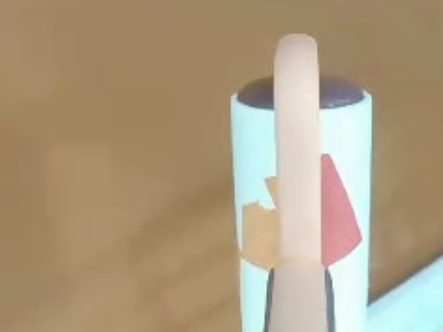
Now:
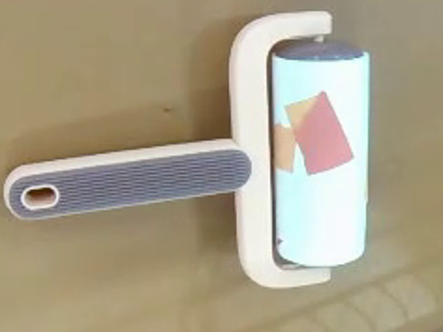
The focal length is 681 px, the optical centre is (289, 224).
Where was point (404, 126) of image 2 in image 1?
hidden
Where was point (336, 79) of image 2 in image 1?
moved
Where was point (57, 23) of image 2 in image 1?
out of view
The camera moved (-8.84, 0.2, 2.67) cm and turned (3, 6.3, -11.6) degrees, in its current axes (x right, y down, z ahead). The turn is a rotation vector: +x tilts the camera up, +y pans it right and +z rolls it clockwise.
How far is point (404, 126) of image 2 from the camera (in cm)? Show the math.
Match in image 1: hidden, so can't triangulate
Estimated depth ≈ 36.9 cm
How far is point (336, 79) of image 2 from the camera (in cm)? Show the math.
Match in image 1: it moved, so can't triangulate
Estimated depth ≈ 29.2 cm
